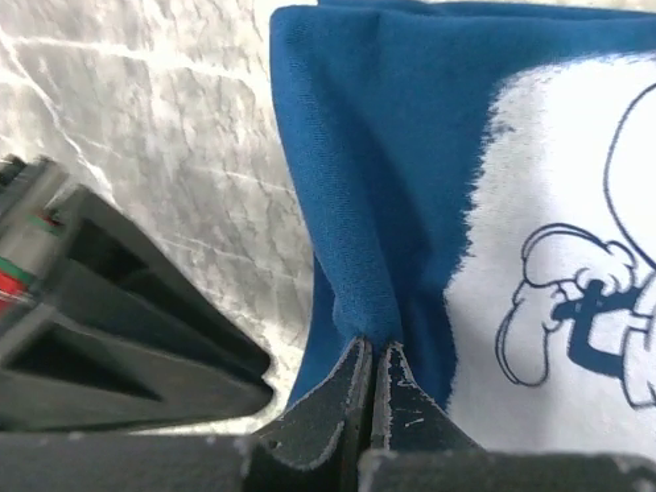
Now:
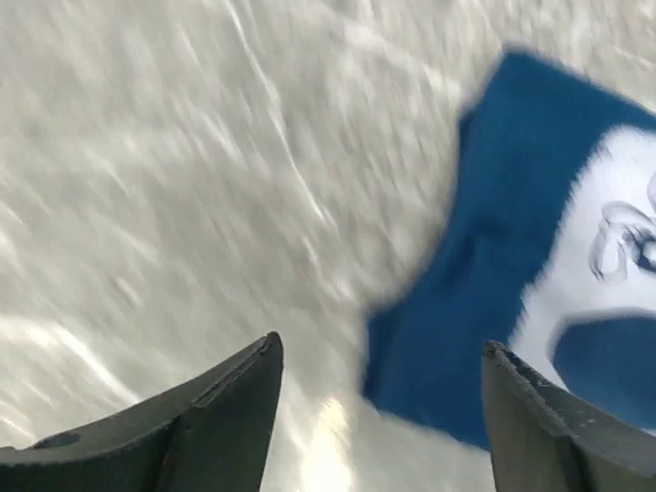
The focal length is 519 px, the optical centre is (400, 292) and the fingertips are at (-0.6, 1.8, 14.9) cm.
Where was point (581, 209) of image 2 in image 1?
[490, 262]
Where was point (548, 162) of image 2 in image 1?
[425, 181]
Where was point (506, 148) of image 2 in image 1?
[340, 179]
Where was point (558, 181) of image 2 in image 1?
[447, 216]
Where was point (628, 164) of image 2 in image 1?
[564, 133]
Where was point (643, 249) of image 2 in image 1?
[590, 331]
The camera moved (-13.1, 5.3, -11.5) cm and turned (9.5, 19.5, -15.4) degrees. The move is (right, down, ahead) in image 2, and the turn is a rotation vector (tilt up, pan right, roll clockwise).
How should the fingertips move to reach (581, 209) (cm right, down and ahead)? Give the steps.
Match in image 1: (490, 262)
Lens distortion: small
Without the rotation = (490, 262) rotated by (-9.5, -19.5, 15.4) degrees = (306, 349)
Parallax in x = 306 − 581 = -275 px
Pixels from centre = 306 − 400 = -94 px
Depth = (focal length × move right − pixels from centre × move ahead) / parallax = (519 × (-13.1) − (-94) × (-11.5)) / (-275) = (-6798.9 − 1081) / (-275) = -7879.9 / (-275) = 28.7 cm
Right of the camera = (x − centre x) × depth / focal length = (581 − 400) × 28.7 / 519 = 10.0 cm
Down from the camera = (y − centre y) × depth / focal length = (209 − 292) × 28.7 / 519 = -4.6 cm
Offset = (right, down, depth) − fingertips = (10.0, -4.6, 28.7) − (-0.6, 1.8, 14.9) = (10.6, -6.4, 13.8) cm
Between the fingers? no
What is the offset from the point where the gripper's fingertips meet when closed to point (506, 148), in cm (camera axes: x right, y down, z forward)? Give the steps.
Match in image 1: (340, 179)
Lens distortion: small
Without the rotation = (340, 179) rotated by (-9.5, -19.5, 15.4) degrees = (176, 223)
Parallax in x = 176 − 506 = -330 px
Pixels from centre = 176 − 400 = -224 px
Depth = (focal length × move right − pixels from centre × move ahead) / parallax = (519 × (-13.1) − (-224) × (-11.5)) / (-330) = (-6798.9 − 2576) / (-330) = -9374.9 / (-330) = 28.4 cm
Right of the camera = (x − centre x) × depth / focal length = (506 − 400) × 28.4 / 519 = 5.8 cm
Down from the camera = (y − centre y) × depth / focal length = (148 − 292) × 28.4 / 519 = -7.9 cm
Offset = (right, down, depth) − fingertips = (5.8, -7.9, 28.4) − (-0.6, 1.8, 14.9) = (6.4, -9.7, 13.5) cm
Between the fingers? no
